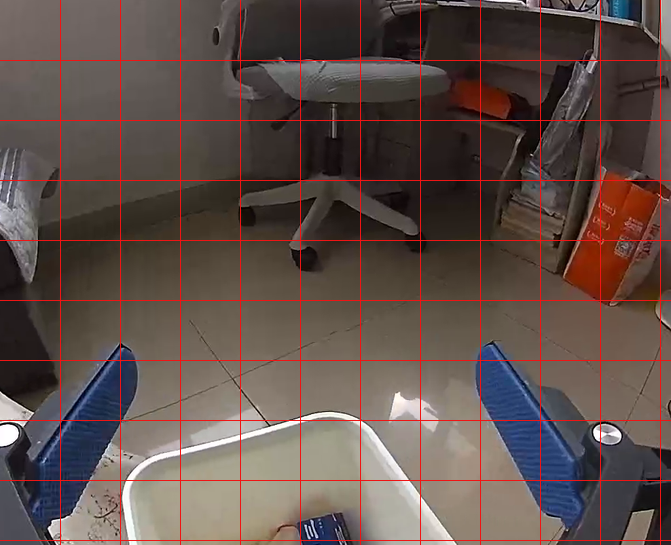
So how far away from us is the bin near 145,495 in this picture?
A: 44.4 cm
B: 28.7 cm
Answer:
B
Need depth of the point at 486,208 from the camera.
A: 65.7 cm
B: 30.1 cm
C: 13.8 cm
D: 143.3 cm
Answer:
D
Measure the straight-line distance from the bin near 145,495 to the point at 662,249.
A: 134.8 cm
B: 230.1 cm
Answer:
A
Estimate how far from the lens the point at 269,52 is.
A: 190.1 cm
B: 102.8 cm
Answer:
B
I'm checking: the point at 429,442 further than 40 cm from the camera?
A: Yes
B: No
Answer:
A
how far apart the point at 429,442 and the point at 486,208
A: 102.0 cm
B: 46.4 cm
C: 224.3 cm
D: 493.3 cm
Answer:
A
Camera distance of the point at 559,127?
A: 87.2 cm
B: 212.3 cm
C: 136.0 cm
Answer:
A
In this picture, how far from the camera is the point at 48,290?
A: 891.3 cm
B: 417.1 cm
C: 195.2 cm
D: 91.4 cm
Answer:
D
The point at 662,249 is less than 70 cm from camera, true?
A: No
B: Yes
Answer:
A
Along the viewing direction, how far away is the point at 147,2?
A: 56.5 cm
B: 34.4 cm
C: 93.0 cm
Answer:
C
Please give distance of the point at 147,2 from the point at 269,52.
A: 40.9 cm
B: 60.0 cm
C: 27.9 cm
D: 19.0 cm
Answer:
A
